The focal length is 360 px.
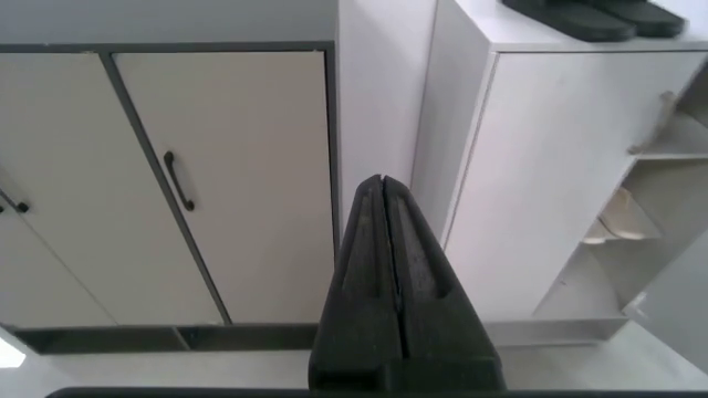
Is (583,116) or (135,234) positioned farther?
(135,234)

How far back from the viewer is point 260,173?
0.546 metres

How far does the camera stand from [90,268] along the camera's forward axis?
70.8cm

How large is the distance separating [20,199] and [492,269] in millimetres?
850

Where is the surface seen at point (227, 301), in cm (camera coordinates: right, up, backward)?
(-27.8, -21.1, -79.1)

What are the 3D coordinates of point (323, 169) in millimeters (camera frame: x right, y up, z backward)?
(-46, 53, -543)

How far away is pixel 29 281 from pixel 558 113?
3.343ft

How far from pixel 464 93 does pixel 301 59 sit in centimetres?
26.1

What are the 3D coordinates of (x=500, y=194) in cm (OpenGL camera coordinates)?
(24.1, 1.8, -59.4)

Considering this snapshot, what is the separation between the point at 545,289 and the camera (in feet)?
2.596

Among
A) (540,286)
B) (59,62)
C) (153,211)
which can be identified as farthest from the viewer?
(540,286)

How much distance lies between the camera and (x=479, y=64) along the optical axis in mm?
489

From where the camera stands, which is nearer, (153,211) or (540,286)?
(153,211)

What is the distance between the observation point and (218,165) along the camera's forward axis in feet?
1.756

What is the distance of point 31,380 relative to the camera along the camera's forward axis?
0.920m

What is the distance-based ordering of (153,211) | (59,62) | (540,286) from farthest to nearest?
(540,286)
(153,211)
(59,62)

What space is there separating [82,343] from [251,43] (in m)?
0.990

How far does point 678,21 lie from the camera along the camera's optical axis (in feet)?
1.453

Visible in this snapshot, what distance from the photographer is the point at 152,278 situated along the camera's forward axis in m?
0.731

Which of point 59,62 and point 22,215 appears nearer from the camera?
point 59,62

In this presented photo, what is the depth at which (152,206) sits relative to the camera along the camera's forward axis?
0.591 m

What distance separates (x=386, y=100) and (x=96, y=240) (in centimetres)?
62.9

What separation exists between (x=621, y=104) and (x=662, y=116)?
0.064 metres
